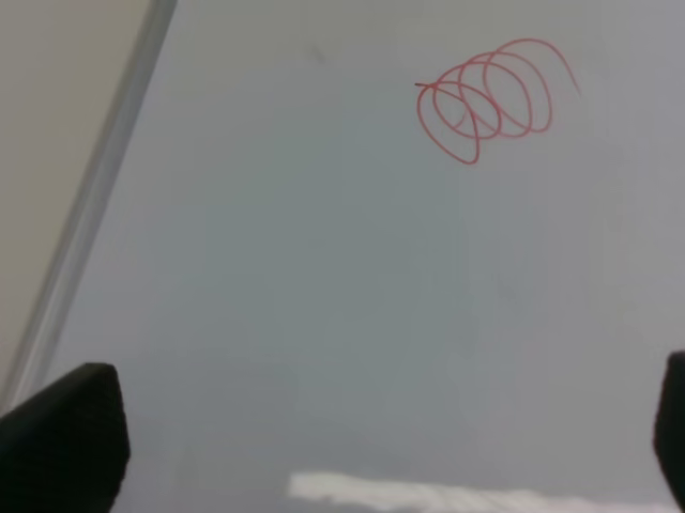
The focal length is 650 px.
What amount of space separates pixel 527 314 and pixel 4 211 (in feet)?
1.04

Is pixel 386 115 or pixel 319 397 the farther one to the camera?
pixel 386 115

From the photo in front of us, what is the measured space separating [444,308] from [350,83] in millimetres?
188

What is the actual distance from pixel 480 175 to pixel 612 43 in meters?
0.18

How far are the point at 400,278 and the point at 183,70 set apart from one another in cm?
22.4

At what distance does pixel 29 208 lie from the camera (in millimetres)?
399

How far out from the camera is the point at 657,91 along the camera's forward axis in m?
0.48

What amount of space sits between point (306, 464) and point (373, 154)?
211mm

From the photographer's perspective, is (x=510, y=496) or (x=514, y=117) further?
(x=514, y=117)

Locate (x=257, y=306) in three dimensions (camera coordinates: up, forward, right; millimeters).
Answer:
(-26, 371, -52)

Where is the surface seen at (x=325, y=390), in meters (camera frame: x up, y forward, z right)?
(-0.069, 0.345, -0.012)

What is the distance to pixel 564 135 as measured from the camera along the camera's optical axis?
0.46 m

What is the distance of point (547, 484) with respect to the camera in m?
0.33

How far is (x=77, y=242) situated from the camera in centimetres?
38.8

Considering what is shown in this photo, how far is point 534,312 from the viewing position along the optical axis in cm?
38.1

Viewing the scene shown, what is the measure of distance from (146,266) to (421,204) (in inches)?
6.85

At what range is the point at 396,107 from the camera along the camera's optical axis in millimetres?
460

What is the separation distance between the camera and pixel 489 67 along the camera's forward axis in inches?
19.09

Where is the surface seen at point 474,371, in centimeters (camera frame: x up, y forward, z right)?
(-6.1, 35.8, 6.9)

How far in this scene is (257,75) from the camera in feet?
1.53

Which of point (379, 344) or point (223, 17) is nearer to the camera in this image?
point (379, 344)
